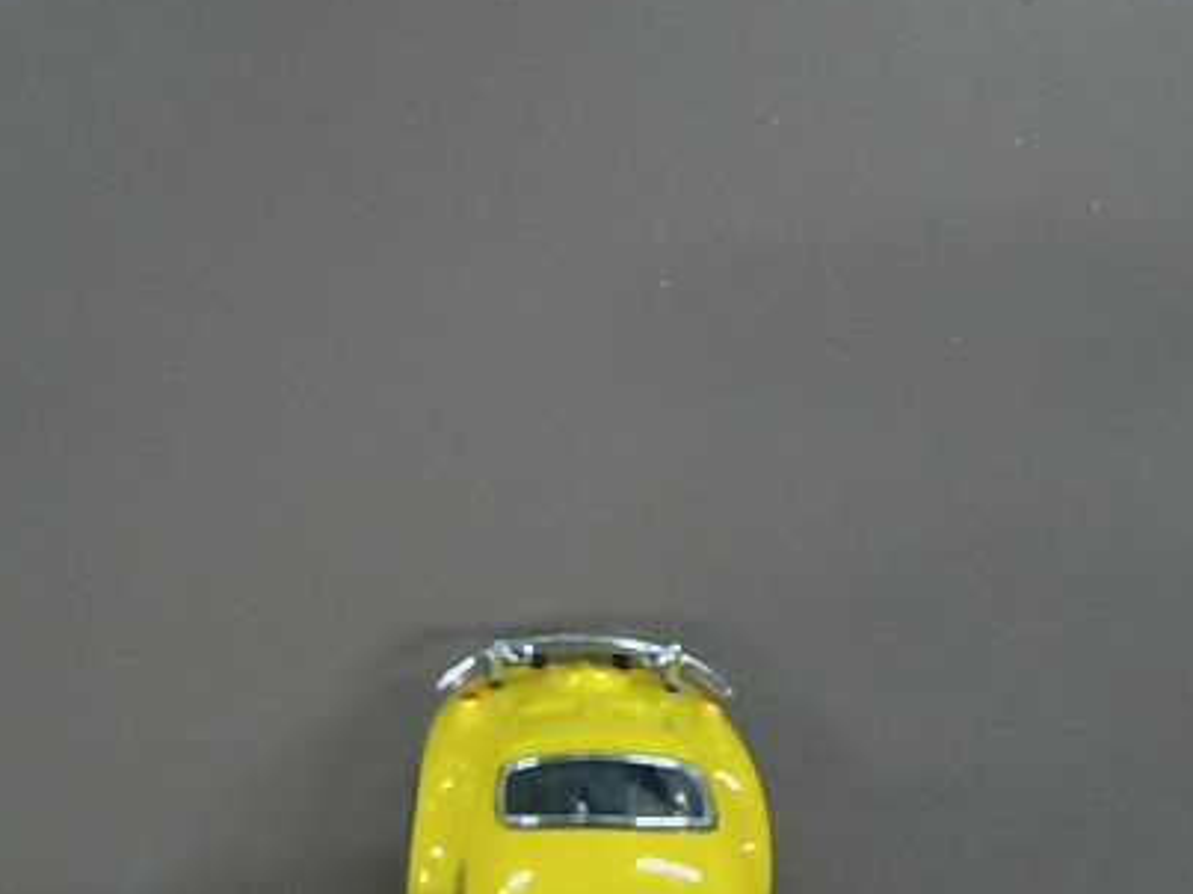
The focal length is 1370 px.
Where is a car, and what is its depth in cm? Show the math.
Position in the image: (590, 833)
Edge pixels: (410, 840), (768, 840)
Apparent size = 768 − 410 = 358 px
True size ≈ 4.3 cm
Distance from the camera = focal length × true size / apparent size = 1370 × 4.3 / 358 = 16.5 cm
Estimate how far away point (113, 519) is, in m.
0.210
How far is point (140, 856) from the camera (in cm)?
18.9
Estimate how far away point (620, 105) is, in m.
0.241
